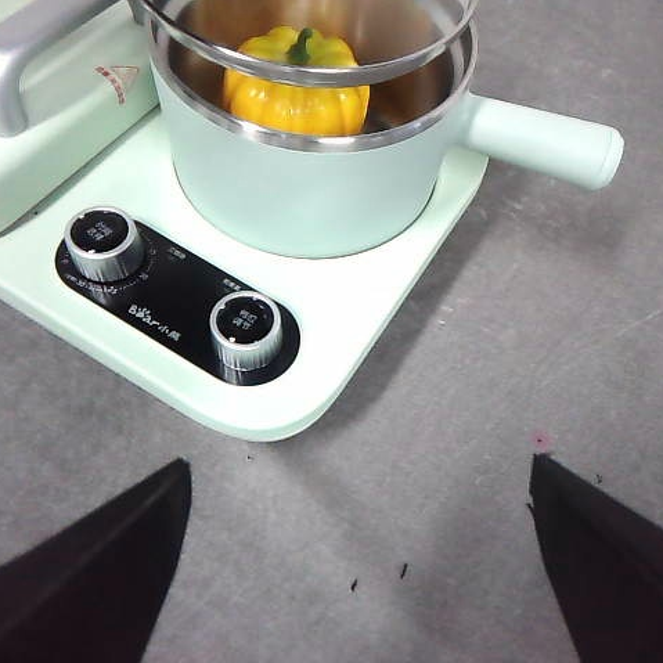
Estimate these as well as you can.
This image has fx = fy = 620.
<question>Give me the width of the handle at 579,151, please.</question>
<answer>2.8cm</answer>
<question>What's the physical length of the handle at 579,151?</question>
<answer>7.8cm</answer>
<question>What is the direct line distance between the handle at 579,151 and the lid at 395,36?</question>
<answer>11.8cm</answer>
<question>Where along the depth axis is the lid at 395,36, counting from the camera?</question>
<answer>33.9cm</answer>
